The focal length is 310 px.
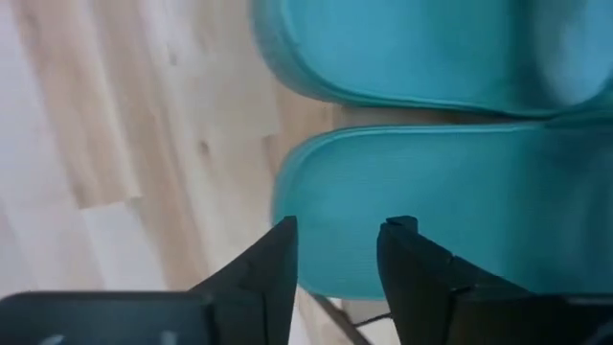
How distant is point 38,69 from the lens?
223 mm

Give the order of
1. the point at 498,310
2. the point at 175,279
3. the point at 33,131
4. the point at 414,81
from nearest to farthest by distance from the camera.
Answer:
the point at 498,310 → the point at 414,81 → the point at 33,131 → the point at 175,279

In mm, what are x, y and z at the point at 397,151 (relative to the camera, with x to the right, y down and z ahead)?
(35, -9, 124)

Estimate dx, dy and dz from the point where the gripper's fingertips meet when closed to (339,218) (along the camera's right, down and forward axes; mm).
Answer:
(2, -1, 12)

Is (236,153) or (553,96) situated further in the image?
(236,153)

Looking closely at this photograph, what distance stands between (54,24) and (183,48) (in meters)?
0.088

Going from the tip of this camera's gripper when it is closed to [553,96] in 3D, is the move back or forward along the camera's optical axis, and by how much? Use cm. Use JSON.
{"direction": "forward", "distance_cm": 2.9}

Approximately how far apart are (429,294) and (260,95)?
0.248 m

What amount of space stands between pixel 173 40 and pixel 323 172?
0.209m

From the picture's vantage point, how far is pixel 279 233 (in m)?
0.089

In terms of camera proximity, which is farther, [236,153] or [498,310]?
[236,153]

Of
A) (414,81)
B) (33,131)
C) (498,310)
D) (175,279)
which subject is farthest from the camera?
(175,279)

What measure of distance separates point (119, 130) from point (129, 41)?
2.77 inches

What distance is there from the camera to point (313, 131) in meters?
0.307

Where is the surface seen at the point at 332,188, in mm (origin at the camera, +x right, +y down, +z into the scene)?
(9, 5, 119)

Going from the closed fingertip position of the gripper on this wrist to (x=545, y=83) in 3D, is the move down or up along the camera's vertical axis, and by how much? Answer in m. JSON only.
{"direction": "up", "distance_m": 0.059}

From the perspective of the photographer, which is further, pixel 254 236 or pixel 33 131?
pixel 254 236

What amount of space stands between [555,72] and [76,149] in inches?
12.06

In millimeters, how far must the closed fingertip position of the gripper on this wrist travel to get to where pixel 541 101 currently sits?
112

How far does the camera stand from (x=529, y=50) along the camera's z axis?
0.440ft

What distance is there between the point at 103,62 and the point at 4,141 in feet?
0.290

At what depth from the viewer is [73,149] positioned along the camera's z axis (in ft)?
0.777

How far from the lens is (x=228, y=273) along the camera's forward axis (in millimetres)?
65

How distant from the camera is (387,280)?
92 millimetres

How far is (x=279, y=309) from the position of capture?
7.1cm

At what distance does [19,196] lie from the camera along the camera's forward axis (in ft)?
0.748

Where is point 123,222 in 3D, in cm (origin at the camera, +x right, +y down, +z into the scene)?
(-15.3, 4.0, 25.5)
